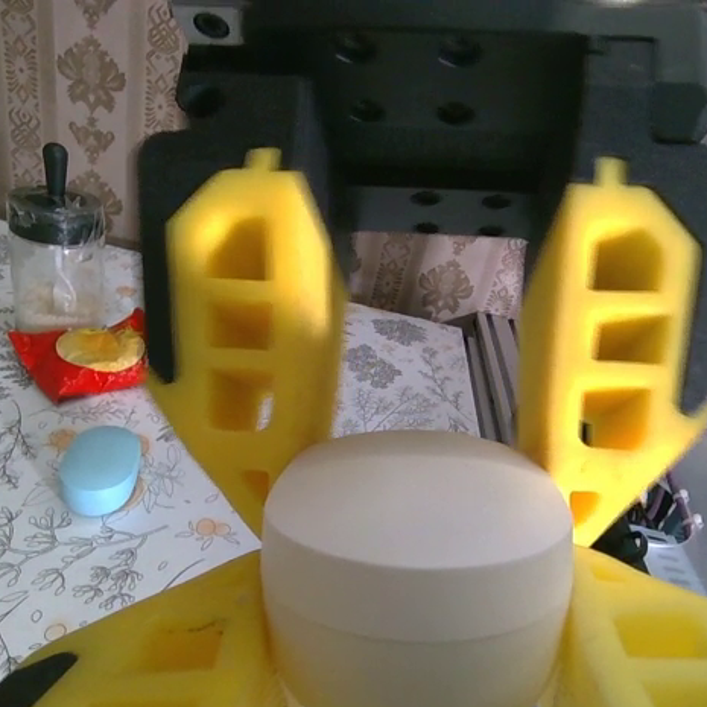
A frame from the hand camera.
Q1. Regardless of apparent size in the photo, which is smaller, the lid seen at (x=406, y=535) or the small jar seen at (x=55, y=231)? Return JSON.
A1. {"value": "lid"}

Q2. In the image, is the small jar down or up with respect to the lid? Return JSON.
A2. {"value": "up"}

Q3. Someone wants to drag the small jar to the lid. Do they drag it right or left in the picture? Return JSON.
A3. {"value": "right"}

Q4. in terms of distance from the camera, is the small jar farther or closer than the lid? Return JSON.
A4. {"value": "farther"}

